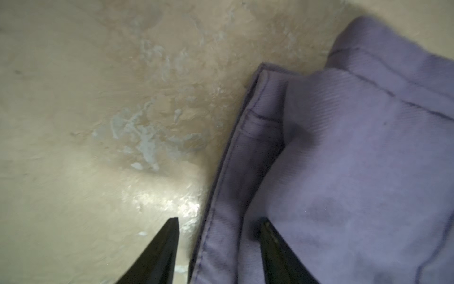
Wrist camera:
How far are the tips of the gripper jaws from the trousers located at (344, 147)?
A) 14.8 cm
B) 4.5 cm
C) 8.1 cm
D) 2.5 cm
C
